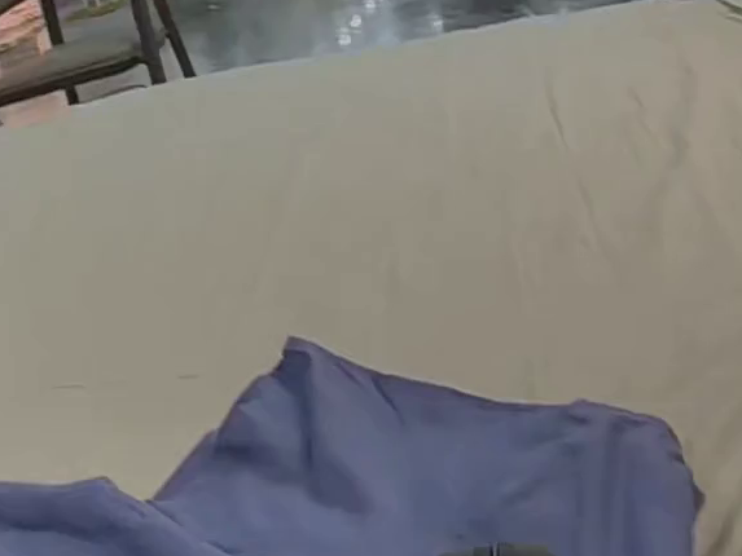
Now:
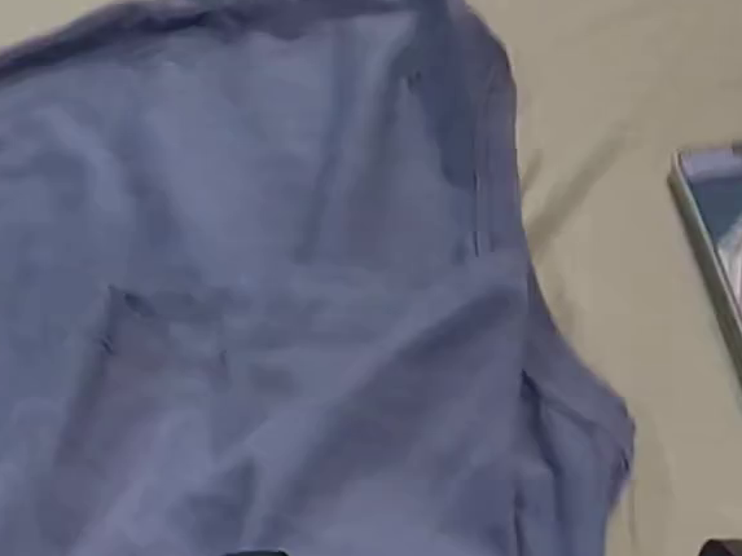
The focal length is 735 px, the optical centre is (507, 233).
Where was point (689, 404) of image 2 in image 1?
out of view
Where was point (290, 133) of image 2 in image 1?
[528, 421]
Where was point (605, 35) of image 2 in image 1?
out of view
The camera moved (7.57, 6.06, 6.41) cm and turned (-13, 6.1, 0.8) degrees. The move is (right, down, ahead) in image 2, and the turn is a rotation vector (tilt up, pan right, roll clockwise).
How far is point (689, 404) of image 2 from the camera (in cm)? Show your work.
In image 1: out of view, so can't triangulate
Depth ≈ 22.8 cm
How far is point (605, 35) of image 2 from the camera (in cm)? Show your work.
In image 1: out of view, so can't triangulate
Depth ≈ 39.1 cm
